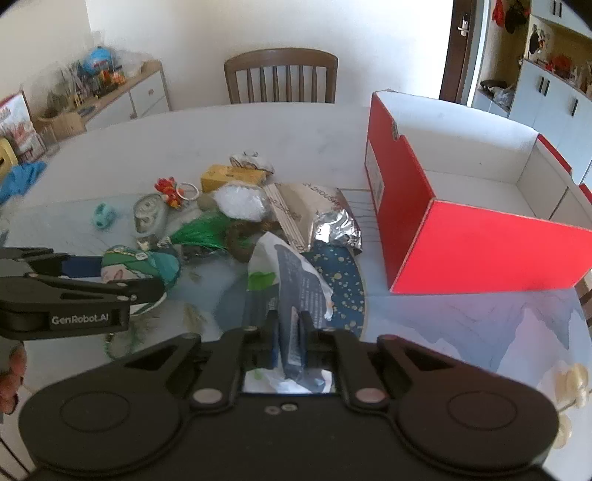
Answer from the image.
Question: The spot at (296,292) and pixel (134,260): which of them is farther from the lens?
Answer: pixel (134,260)

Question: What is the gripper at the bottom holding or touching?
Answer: The gripper appears to be holding a grey and white packet between its fingers.

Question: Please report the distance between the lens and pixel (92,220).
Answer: 11.3 inches

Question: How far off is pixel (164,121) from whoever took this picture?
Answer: 19.6 inches

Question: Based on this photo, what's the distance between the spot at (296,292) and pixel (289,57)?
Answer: 42.6 inches

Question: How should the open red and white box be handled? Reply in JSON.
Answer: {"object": "open red and white box", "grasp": "pinch one of the thin side walls from above", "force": "gentle", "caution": "avoid crushing or bending the walls"}

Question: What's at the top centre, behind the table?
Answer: A wooden chair

